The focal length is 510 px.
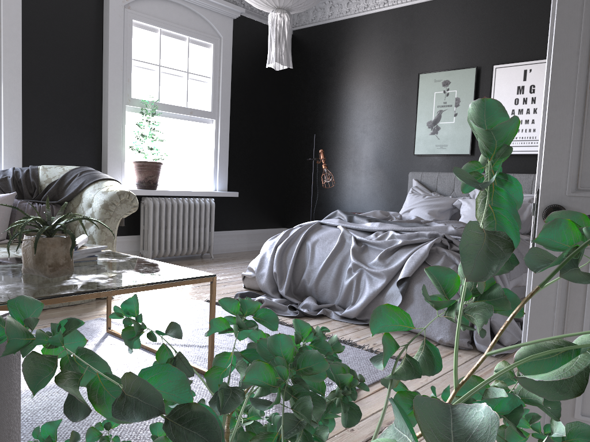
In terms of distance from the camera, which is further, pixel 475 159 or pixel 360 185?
pixel 360 185

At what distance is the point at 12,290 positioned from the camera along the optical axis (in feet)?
6.94

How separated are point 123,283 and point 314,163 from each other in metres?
5.93

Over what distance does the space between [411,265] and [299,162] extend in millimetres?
4682

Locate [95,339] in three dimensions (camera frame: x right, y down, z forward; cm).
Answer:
(-128, 70, 327)

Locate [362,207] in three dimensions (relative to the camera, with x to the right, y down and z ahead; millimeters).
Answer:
(990, -347, 7470)

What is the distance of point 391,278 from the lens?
3897 mm

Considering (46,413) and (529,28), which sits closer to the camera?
(46,413)

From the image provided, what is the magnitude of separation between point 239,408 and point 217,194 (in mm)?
6382

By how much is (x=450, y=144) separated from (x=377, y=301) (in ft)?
10.8

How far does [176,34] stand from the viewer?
651 cm

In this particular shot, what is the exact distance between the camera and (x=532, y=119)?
5.84m

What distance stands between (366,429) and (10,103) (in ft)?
15.6

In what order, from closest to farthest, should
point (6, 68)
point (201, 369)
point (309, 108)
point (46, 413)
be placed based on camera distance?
point (46, 413) → point (201, 369) → point (6, 68) → point (309, 108)

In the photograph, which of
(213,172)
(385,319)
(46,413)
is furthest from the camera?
(213,172)

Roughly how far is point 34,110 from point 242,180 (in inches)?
121

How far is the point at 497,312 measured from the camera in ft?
1.37

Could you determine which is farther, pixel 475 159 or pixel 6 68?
pixel 475 159

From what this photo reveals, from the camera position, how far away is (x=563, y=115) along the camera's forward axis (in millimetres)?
1756

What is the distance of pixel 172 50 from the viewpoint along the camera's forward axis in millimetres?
6488

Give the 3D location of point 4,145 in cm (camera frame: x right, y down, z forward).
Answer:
(-289, -85, 508)

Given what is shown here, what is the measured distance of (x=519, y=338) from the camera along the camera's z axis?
12.0 ft

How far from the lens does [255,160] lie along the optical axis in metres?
7.88
